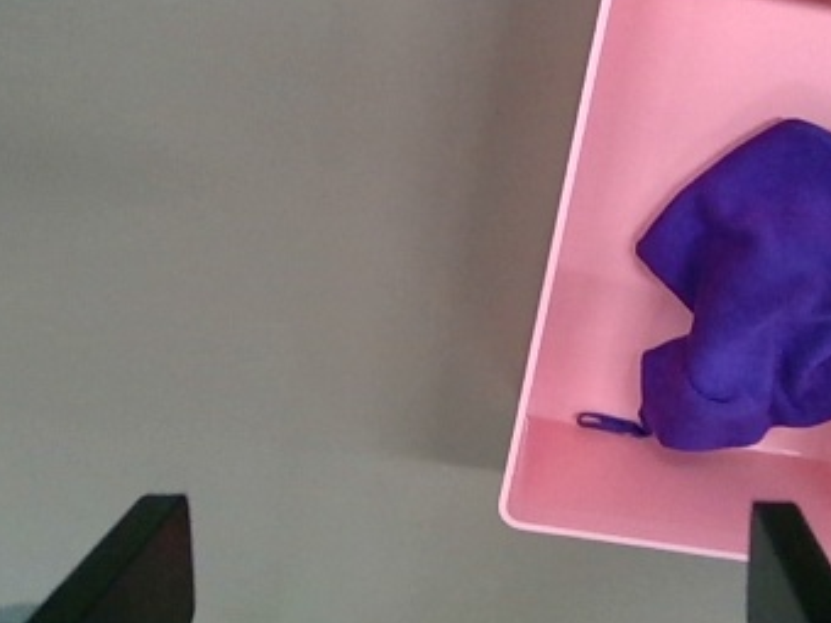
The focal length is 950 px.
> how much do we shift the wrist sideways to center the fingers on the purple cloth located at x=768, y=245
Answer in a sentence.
I need to move sideways to line up with the purple cloth located at x=768, y=245, and the move is 14.2 cm right.
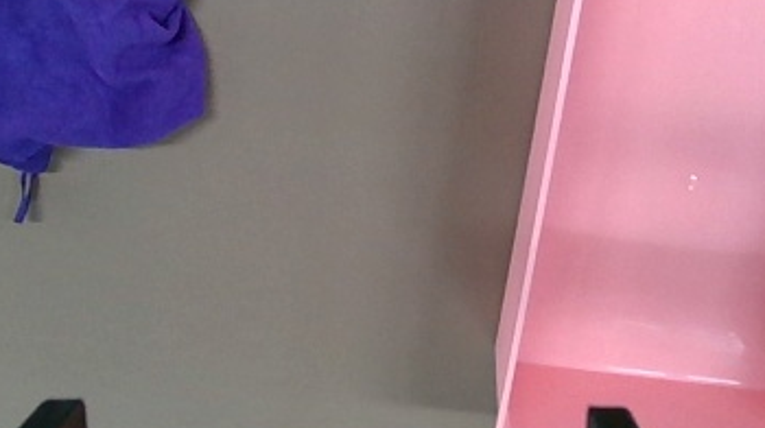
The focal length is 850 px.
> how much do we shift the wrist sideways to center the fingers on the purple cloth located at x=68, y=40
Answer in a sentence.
I need to move sideways to line up with the purple cloth located at x=68, y=40, and the move is 19.2 cm left.
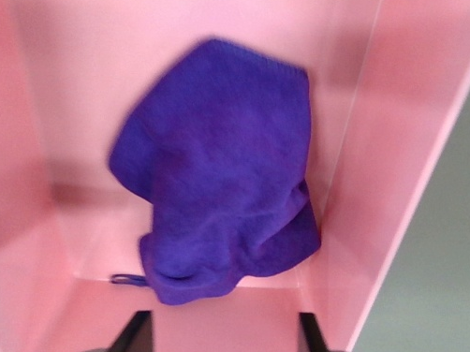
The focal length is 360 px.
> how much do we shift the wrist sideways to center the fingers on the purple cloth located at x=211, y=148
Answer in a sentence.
I need to move sideways to line up with the purple cloth located at x=211, y=148, and the move is 1.5 cm left.
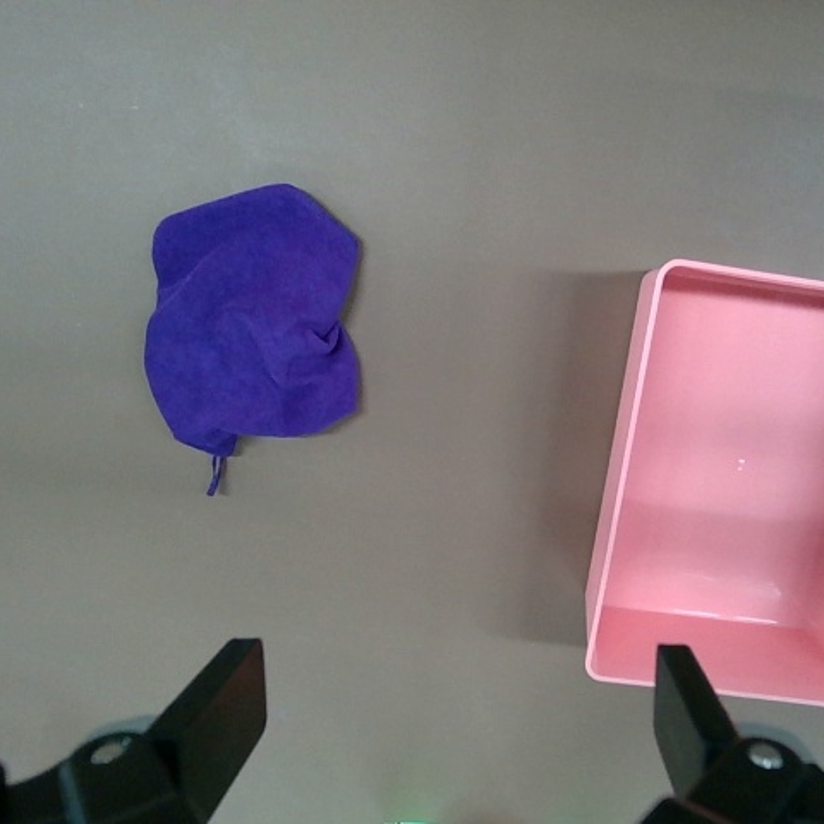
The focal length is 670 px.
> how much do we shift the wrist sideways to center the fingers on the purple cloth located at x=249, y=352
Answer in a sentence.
I need to move sideways to line up with the purple cloth located at x=249, y=352, and the move is 19.0 cm left.
